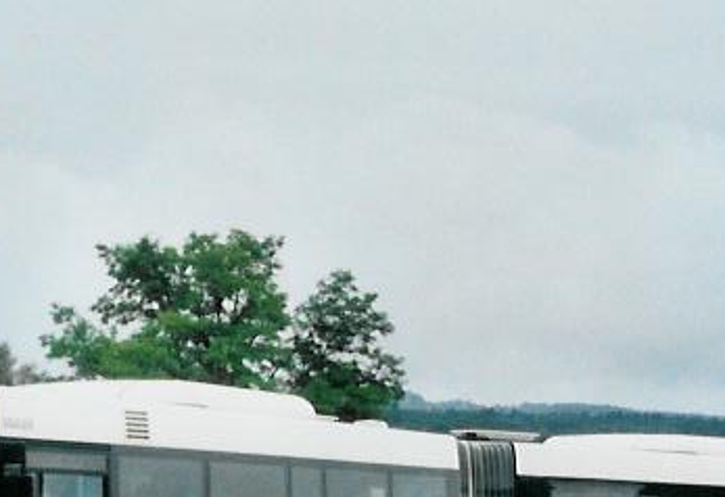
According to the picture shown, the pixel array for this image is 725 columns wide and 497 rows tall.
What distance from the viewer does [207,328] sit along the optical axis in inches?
2297

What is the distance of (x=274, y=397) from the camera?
16.0 m

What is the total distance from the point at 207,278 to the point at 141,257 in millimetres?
3003

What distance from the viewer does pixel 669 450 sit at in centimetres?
2124

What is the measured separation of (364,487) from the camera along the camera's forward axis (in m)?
17.1

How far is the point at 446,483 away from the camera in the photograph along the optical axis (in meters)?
18.8

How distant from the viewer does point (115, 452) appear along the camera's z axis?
13.3 metres

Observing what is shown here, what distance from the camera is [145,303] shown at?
61.2 metres

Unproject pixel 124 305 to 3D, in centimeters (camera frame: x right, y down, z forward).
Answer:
(-847, 204, 6164)

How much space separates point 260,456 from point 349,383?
45.8 meters

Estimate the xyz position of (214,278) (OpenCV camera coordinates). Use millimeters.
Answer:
(-5071, 1035, 59426)

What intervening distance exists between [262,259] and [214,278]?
84.9 inches

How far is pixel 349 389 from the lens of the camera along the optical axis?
60.6m

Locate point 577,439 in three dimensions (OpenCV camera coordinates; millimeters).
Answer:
(2541, 2262, 20649)

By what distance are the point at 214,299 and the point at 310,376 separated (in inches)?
170

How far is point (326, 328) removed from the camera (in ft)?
203
